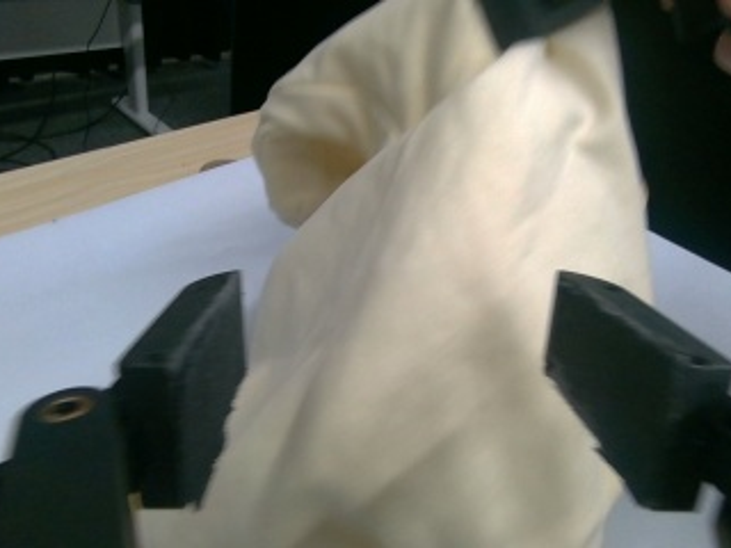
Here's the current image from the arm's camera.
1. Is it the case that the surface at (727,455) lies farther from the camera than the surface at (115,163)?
no
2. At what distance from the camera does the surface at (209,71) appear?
about 201.5 cm
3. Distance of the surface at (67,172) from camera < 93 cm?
yes
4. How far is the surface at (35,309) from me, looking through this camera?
about 25.4 cm
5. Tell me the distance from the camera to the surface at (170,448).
about 6.4 cm
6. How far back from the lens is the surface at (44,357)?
about 23.5 cm
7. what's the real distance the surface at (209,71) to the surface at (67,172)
about 185.0 cm
